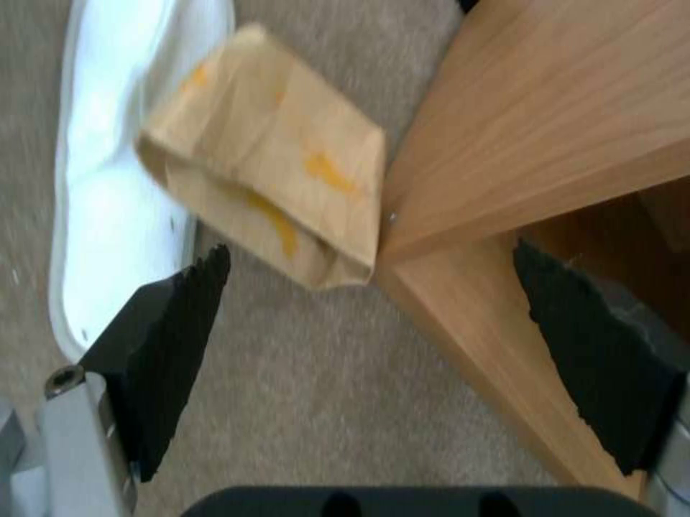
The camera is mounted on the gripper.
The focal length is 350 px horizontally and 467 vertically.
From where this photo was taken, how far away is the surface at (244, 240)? 0.288 m
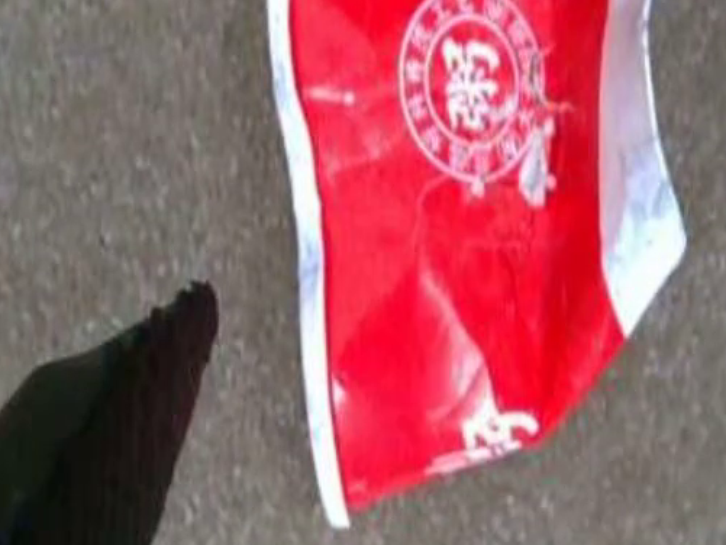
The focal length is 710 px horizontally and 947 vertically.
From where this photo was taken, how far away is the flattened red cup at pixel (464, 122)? 0.184 m
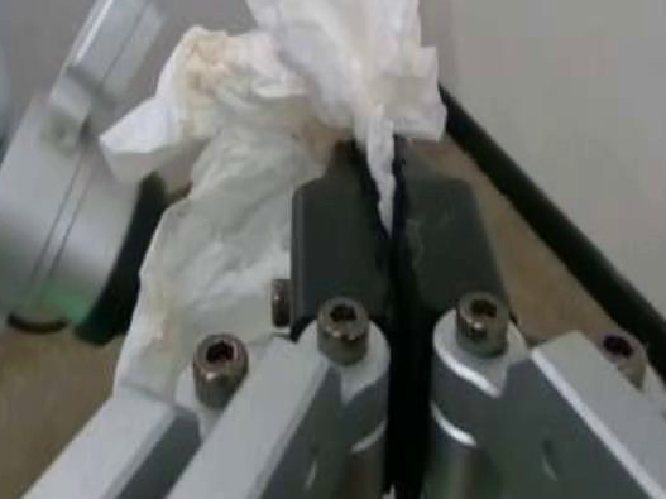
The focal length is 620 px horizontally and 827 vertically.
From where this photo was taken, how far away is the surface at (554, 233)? 0.883 m
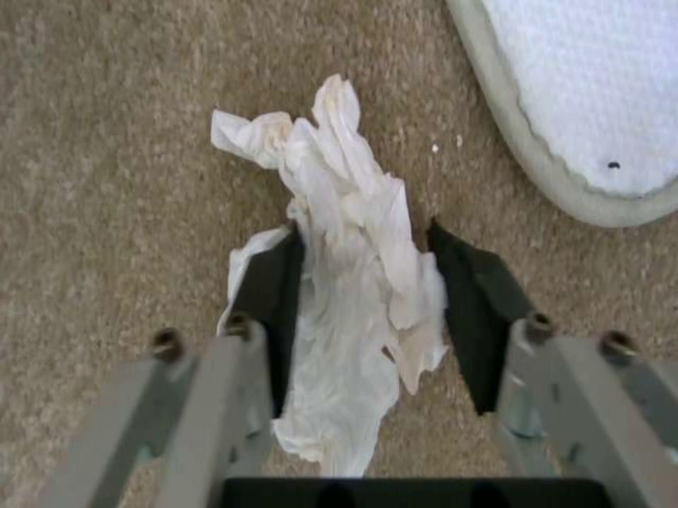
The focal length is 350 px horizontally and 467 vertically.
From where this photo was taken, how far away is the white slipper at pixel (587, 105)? 0.117 m
